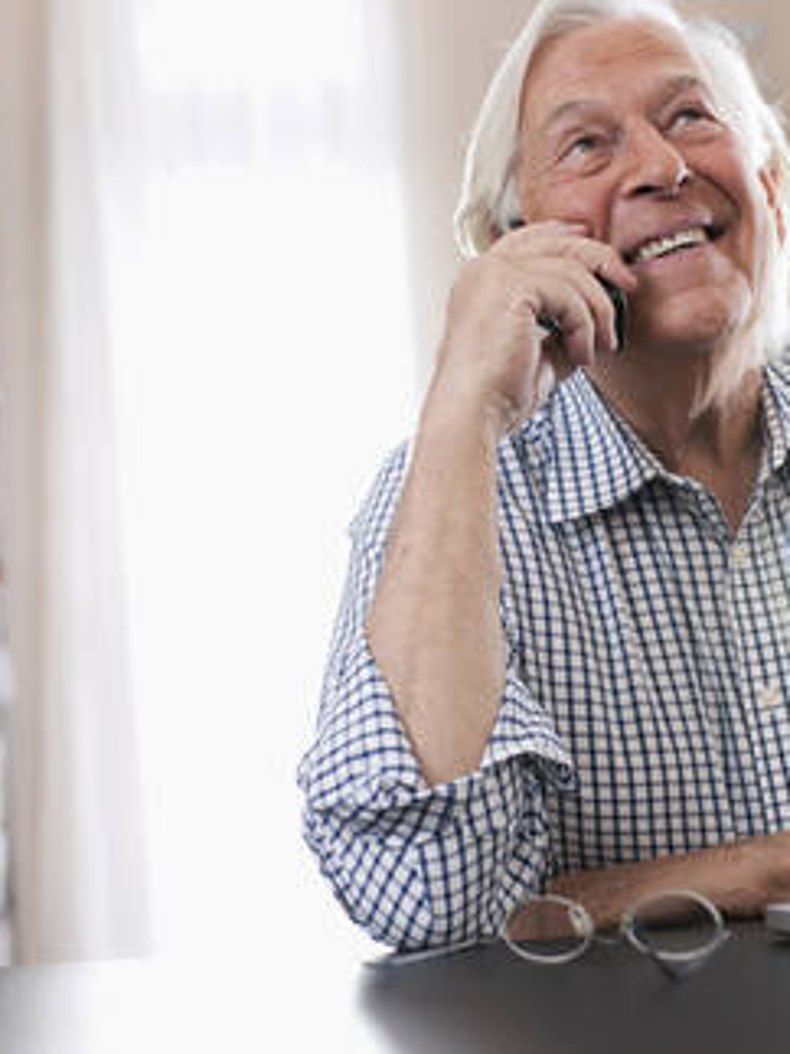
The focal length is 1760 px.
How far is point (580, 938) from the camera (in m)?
0.85
